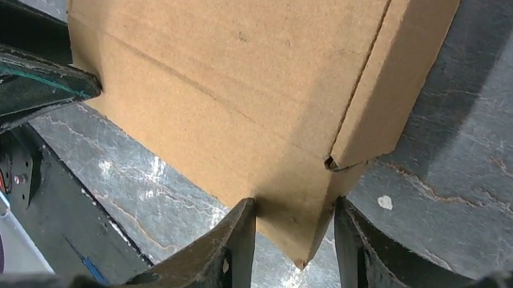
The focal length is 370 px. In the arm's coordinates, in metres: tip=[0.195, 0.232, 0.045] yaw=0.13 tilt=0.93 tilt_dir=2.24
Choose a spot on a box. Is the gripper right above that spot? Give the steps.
Box: at (266, 62)
Spot straight below the gripper: (293, 207)
Offset right in the picture ≈ 0.003 m
Offset up in the picture ≈ 0.055 m
Picture right, in the arm's axes = (cos(yaw), sin(yaw)) = (cos(0.13), sin(0.13)) = (0.992, 0.130)
Picture up, in the arm's axes = (-sin(yaw), cos(yaw)) = (-0.130, 0.992)
Move = offset right * picture right + offset up * picture up = 0.003 * (0.992, 0.130) + 0.055 * (-0.130, 0.992) = (-0.004, 0.055) m
Goal = tip + move = (0.195, 0.232) + (-0.004, 0.055) = (0.191, 0.287) m
Distance to move = sqrt((-0.004)^2 + 0.055^2) = 0.055 m
Lined up (within 0.02 m)? 0.055 >= 0.02, so no
